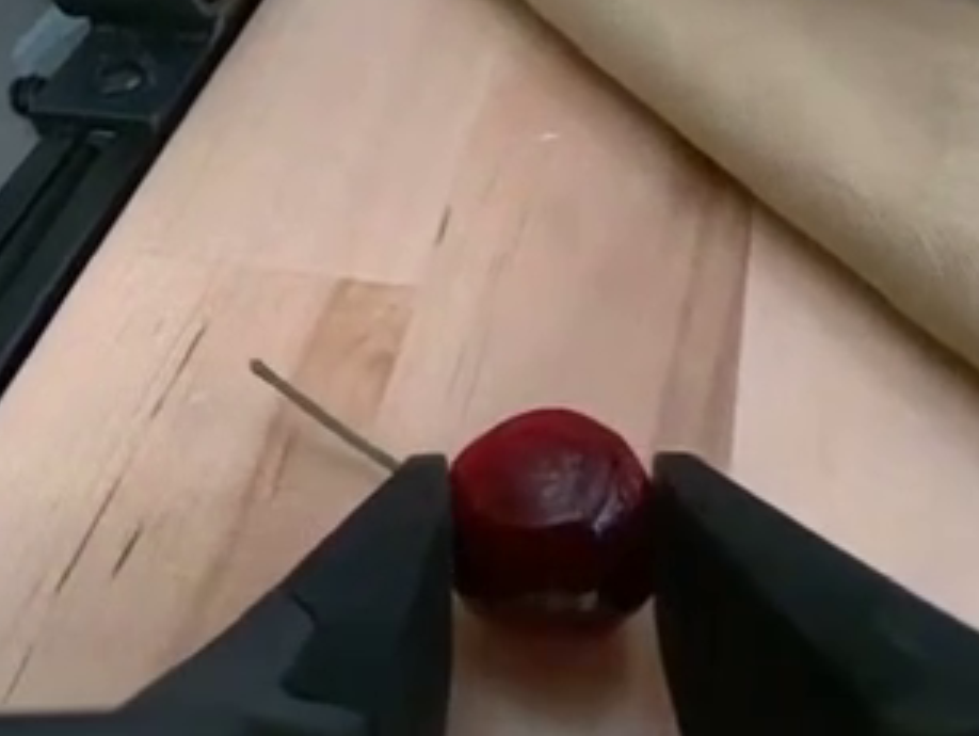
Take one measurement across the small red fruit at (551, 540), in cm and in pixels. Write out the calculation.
Real size ≈ 2.0 cm
Endpoints: (551, 411), (551, 622)
Size in pixels = 622 - 411 = 211 px
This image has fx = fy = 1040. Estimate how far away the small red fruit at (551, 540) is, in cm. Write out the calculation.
Distance = focal length · real size / size in pixels = 1040 · 2.0 / 211 = 9.9 cm
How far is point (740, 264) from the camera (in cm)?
14.5
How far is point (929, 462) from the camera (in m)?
0.121
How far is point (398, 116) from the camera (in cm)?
17.3
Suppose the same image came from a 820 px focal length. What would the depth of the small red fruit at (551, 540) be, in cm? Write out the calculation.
Distance = focal length · real size / size in pixels = 820 · 2.0 / 211 = 7.8 cm
